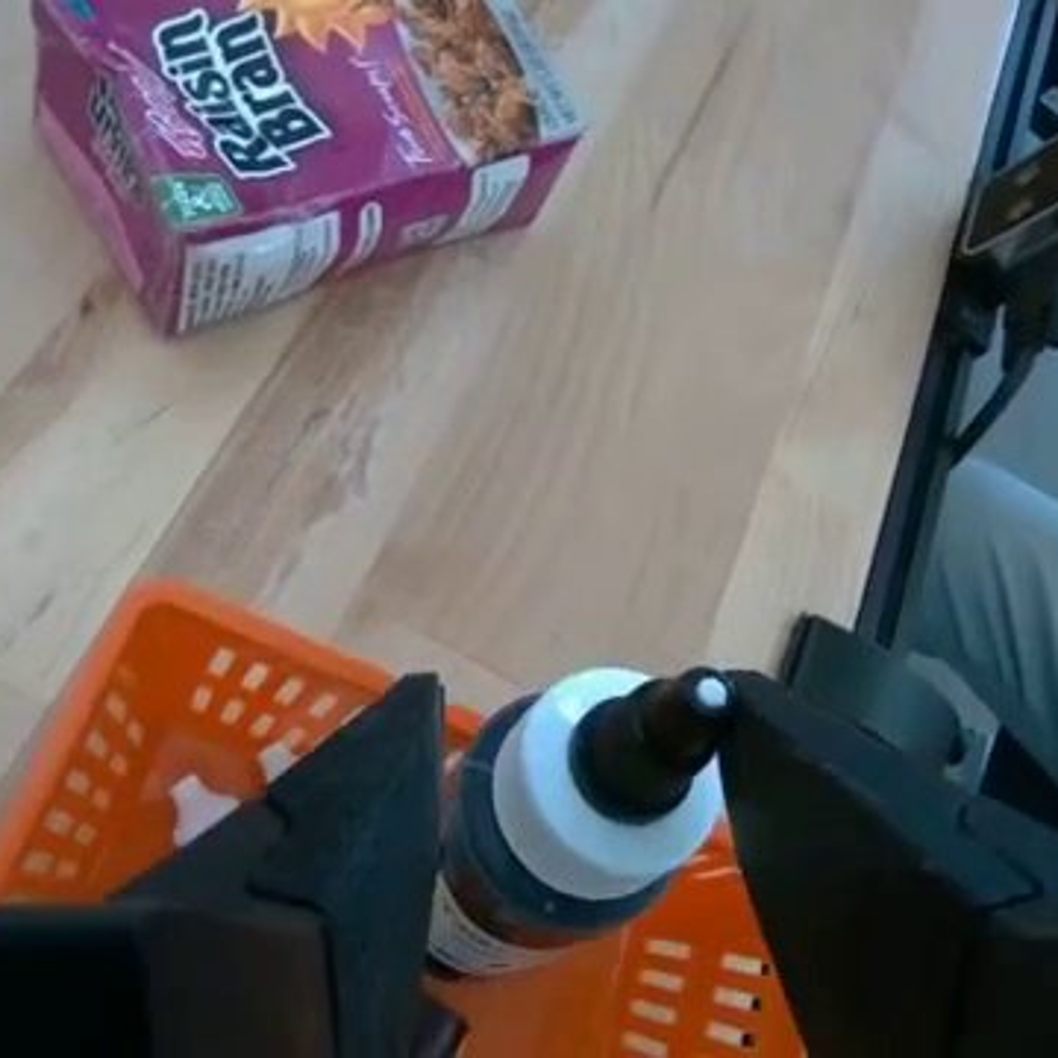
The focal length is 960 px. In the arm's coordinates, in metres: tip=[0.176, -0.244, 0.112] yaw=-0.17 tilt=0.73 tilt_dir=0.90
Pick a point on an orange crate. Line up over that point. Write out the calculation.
Orange crate: pixel (174, 771)
Where the gripper would land: (574, 704)
Error right in the image ≈ -0.034 m
Error up in the image ≈ -0.005 m
Image right, in the arm's axes = (cos(yaw), sin(yaw)) = (cos(-0.17), sin(-0.17)) = (0.986, -0.169)
Image up, in the arm's axes = (-sin(yaw), cos(yaw)) = (0.169, 0.986)
Move = error right * image right + error up * image up = -0.034 * (0.986, -0.169) + (-0.005) * (0.169, 0.986) = (-0.034, 0.001) m
New position = tip + move = (0.176, -0.244) + (-0.034, 0.001) = (0.142, -0.243) m
Distance to move = sqrt((-0.034)^2 + 0.001^2) = 0.034 m
Already lined up (within 0.02 m)? 0.034 >= 0.02, so no
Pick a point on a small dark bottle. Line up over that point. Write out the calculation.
Small dark bottle: pixel (565, 824)
Where the gripper would land: (574, 704)
Error right in the image ≈ 0.001 m
Error up in the image ≈ -0.014 m
Image right, in the arm's axes = (cos(yaw), sin(yaw)) = (cos(-0.17), sin(-0.17)) = (0.986, -0.169)
Image up, in the arm's axes = (-sin(yaw), cos(yaw)) = (0.169, 0.986)
Move = error right * image right + error up * image up = 0.001 * (0.986, -0.169) + (-0.014) * (0.169, 0.986) = (-0.001, -0.014) m
New position = tip + move = (0.176, -0.244) + (-0.001, -0.014) = (0.175, -0.258) m
Distance to move = sqrt((-0.001)^2 + (-0.014)^2) = 0.014 m
Already lined up (within 0.02 m)? 0.014 < 0.02, so yes
